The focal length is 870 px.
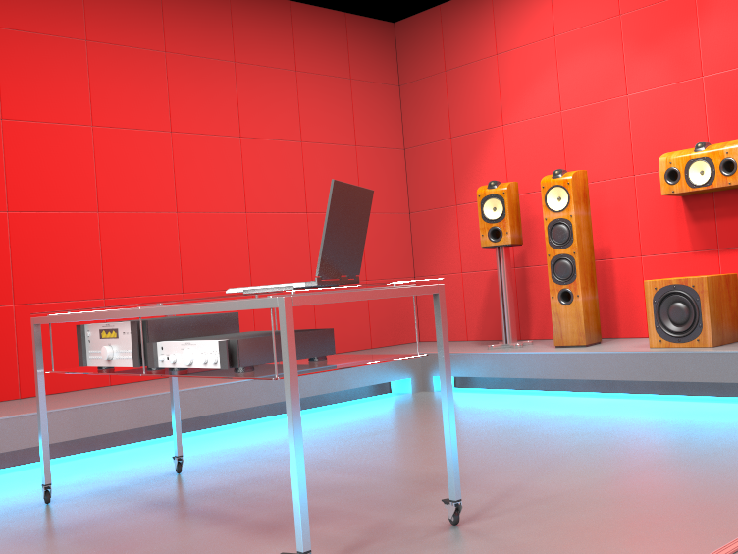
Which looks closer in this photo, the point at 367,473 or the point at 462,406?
the point at 367,473

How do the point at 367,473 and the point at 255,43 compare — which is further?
the point at 255,43

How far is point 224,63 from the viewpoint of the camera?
226 inches

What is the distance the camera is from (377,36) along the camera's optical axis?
6.66 metres

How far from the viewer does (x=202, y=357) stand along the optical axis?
242 centimetres

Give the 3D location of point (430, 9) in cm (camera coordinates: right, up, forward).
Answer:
(46, 201, 649)

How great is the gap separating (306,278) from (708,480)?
3766 mm

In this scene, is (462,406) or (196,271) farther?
(196,271)

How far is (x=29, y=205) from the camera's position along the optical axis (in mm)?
4859

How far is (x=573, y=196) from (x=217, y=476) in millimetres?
2655

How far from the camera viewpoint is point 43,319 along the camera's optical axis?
3.14 metres

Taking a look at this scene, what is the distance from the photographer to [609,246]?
17.8 feet

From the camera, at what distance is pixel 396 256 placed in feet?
21.8

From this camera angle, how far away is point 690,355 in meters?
4.20

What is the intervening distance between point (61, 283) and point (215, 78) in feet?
5.49

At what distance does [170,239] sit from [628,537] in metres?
3.83

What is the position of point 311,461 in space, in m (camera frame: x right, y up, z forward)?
(-0.23, -0.75, 3.59)

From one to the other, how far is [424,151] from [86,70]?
100 inches

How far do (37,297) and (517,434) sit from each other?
274 cm

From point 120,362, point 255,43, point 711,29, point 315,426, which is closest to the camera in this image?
point 120,362

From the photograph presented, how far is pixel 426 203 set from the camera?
6618 mm

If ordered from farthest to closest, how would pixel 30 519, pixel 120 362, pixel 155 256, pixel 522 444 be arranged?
pixel 155 256 > pixel 522 444 > pixel 30 519 > pixel 120 362

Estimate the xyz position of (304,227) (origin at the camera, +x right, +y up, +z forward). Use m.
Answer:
(-0.44, 0.35, 6.08)
